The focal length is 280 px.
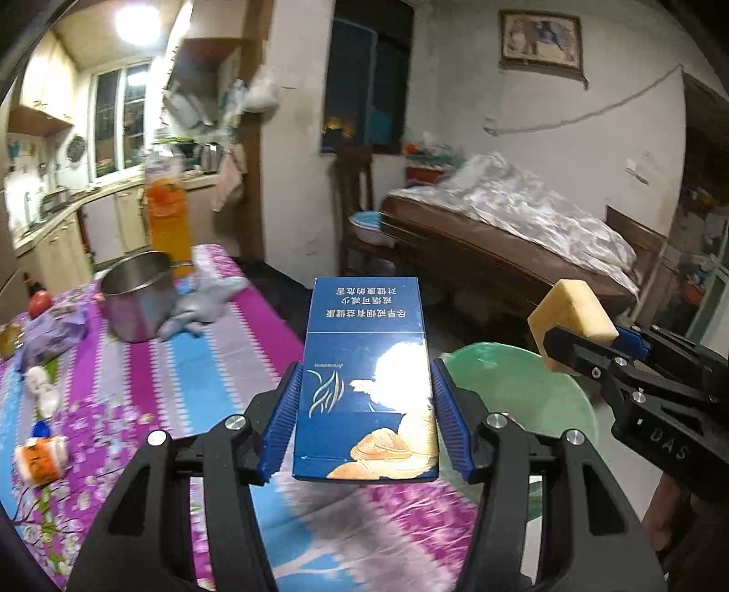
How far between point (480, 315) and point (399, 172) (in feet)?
4.008

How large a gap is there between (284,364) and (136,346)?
0.230m

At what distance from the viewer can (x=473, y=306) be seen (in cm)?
126.2

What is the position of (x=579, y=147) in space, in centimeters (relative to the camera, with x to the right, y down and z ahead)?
(124.7, -89.9, 109.7)

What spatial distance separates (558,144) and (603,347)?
1.788 meters

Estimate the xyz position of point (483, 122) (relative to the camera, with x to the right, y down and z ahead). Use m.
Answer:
(0.795, -1.214, 1.505)

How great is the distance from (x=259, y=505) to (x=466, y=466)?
0.204 metres

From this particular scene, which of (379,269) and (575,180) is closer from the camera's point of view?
(575,180)

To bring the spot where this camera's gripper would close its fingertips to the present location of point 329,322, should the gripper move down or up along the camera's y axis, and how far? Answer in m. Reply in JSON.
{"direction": "up", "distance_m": 0.025}

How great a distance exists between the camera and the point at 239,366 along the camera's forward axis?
30.5 centimetres

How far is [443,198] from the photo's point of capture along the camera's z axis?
107.4 cm

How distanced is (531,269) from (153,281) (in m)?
0.740

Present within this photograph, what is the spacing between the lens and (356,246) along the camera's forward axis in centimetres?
154.6

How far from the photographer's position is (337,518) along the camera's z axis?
6.89 inches

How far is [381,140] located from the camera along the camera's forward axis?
1.753 meters

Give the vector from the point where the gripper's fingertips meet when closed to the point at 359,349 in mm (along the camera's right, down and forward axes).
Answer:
(-3, -14, -13)

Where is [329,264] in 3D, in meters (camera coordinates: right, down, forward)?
(-0.244, -0.233, 1.802)

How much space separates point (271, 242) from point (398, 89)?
1.449 metres

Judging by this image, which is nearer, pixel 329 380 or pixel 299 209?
pixel 329 380

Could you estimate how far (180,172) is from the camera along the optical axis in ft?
1.229

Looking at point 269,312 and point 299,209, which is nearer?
point 269,312

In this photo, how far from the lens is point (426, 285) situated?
1.913 metres

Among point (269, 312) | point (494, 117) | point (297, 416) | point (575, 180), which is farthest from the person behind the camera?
point (494, 117)

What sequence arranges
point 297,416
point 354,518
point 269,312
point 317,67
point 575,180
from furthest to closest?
point 575,180 → point 317,67 → point 269,312 → point 354,518 → point 297,416

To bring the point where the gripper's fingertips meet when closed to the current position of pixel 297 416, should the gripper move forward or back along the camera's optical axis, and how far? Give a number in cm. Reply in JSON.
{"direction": "back", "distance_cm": 3.1}

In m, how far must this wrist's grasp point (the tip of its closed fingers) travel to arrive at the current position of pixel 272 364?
0.222

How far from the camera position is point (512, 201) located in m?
0.971
